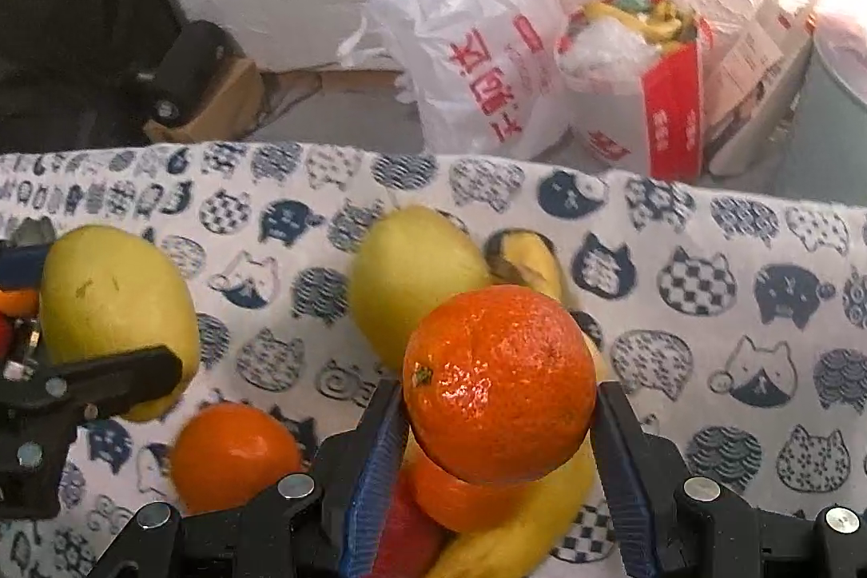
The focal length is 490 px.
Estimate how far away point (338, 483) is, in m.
0.078
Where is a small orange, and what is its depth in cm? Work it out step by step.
Location: (499, 366)
Opposite edges: (477, 290), (523, 481)
Span in the image = √((523 - 477)² + (481 - 290)²) = 196 px
True span ≈ 4.4 cm
Distance = focal length × true span / span in the image = 490 × 4.4 / 196 = 11.0 cm
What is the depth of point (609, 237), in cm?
26.4
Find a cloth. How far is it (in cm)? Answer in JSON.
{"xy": [813, 352], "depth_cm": 22.5}
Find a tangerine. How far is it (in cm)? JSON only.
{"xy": [463, 507], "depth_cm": 17.0}
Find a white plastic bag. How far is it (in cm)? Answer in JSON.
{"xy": [471, 37], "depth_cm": 61.8}
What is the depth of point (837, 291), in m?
0.224
